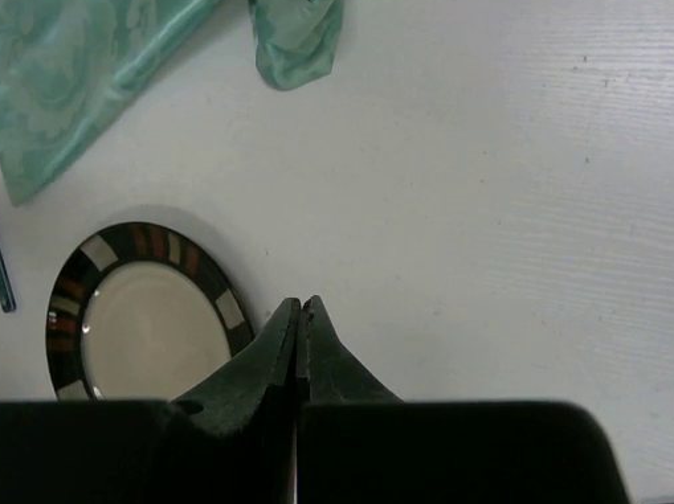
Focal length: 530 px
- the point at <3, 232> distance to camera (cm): 50
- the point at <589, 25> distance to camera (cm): 29
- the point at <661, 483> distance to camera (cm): 31
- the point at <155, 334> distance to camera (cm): 43
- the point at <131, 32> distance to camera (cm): 41
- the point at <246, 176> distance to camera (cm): 39
